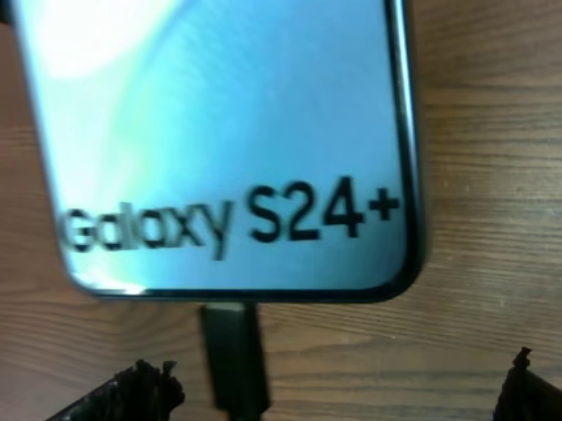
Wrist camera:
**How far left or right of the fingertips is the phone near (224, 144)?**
left: 1.7 cm

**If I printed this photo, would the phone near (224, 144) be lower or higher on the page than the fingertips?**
higher

